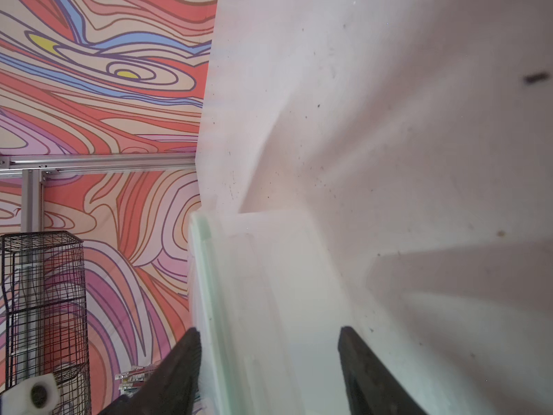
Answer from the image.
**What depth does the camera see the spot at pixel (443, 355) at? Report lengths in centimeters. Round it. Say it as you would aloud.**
Nine centimetres

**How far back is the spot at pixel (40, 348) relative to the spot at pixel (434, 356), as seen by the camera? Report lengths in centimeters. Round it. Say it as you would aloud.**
Thirty-five centimetres

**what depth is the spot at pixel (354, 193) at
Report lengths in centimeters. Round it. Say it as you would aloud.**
Twelve centimetres

